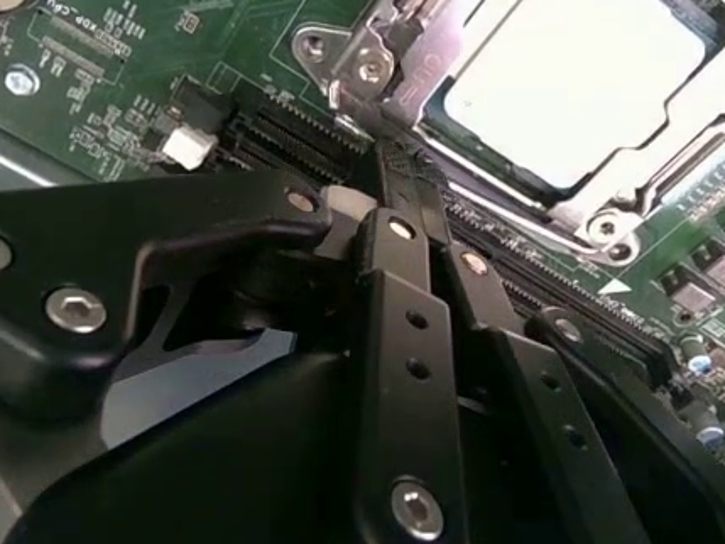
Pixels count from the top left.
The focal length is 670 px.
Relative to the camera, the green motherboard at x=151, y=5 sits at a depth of 14.0 centimetres.
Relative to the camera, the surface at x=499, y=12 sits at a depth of 13.1 centimetres.
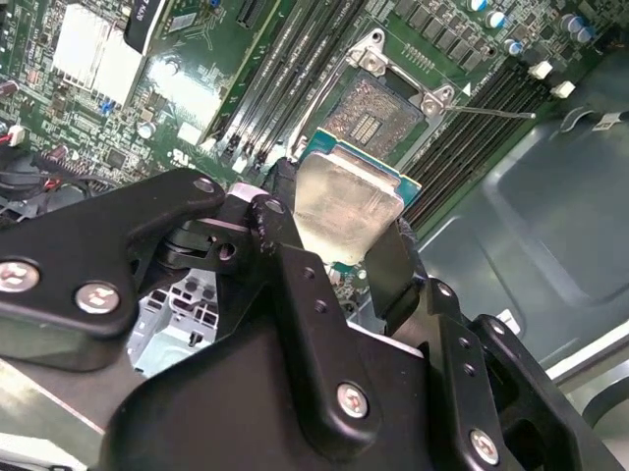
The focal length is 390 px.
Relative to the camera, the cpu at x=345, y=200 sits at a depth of 14.5 centimetres.
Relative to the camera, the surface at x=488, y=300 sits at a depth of 21.9 centimetres.
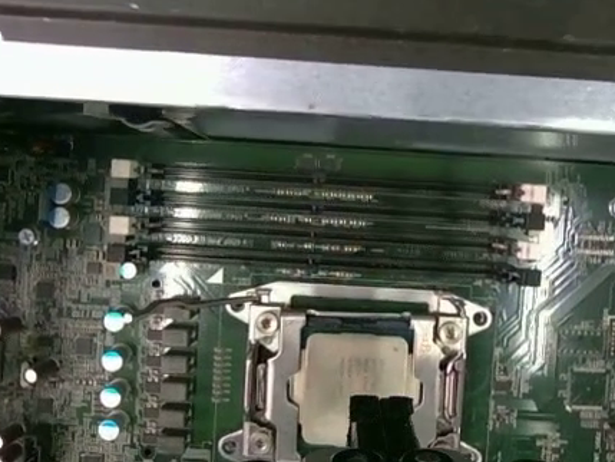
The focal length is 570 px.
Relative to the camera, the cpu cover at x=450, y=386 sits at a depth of 21.6 centimetres.
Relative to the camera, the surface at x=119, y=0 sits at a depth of 6.9 centimetres.
